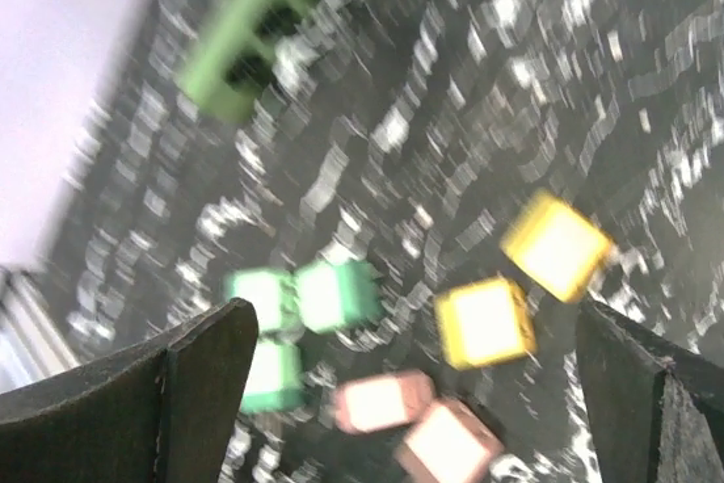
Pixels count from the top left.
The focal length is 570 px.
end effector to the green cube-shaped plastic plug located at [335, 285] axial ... 0.14m
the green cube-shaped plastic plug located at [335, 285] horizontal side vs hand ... left
